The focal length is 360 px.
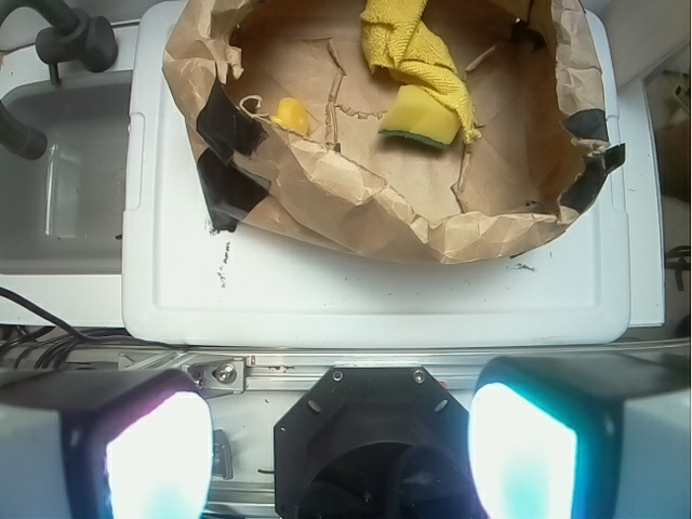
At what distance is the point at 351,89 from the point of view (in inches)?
10.99

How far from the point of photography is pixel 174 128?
29.3 cm

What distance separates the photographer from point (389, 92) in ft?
0.91

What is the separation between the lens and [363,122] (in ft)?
0.91

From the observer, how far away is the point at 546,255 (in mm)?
287

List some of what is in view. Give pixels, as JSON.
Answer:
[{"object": "yellow cloth", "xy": [417, 49]}, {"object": "white lid", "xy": [357, 298]}]

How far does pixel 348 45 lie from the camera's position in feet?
0.92
